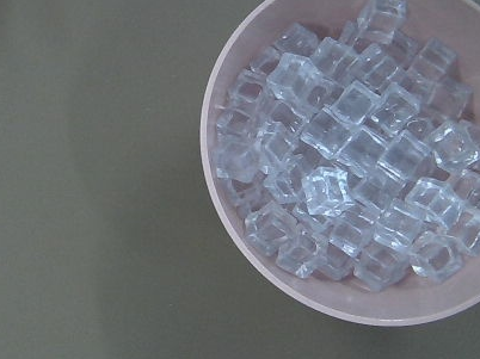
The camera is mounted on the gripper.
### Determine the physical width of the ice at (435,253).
1.2 in

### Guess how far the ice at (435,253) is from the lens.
12.8 in

